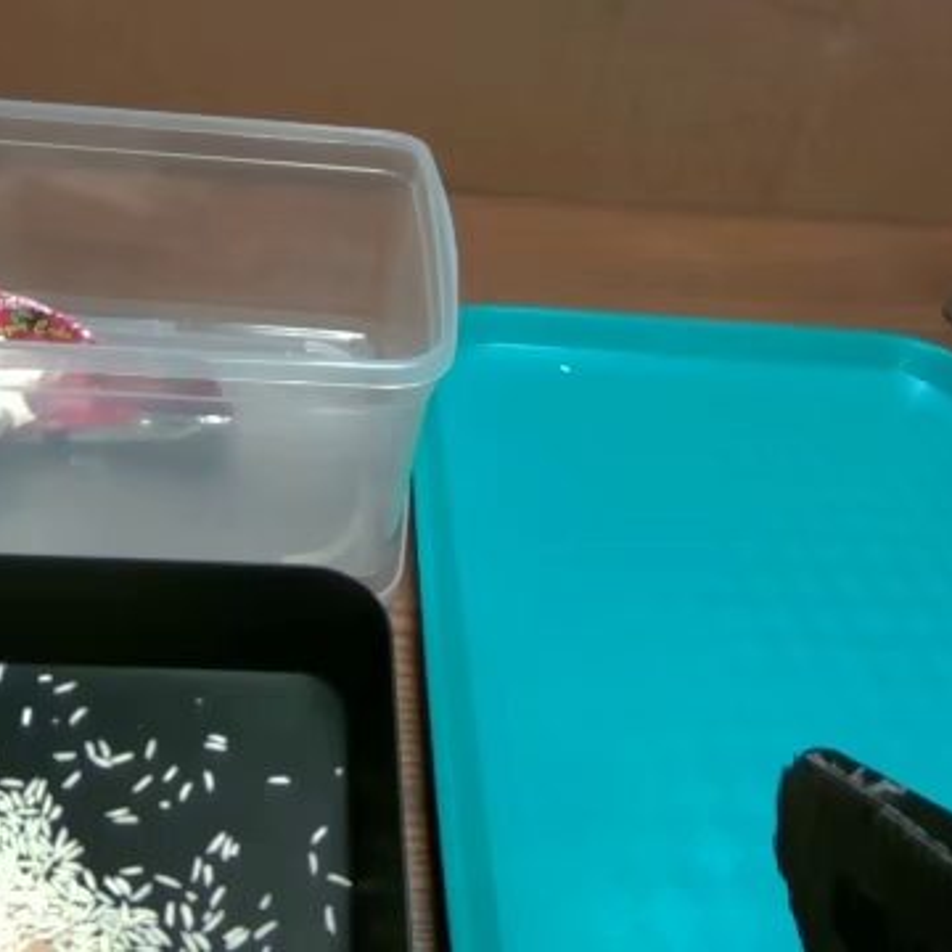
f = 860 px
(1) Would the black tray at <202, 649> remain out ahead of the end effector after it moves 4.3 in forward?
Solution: yes
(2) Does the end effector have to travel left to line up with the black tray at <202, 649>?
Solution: yes
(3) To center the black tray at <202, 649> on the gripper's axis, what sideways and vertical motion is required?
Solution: left 2.1 in; down 3.7 in
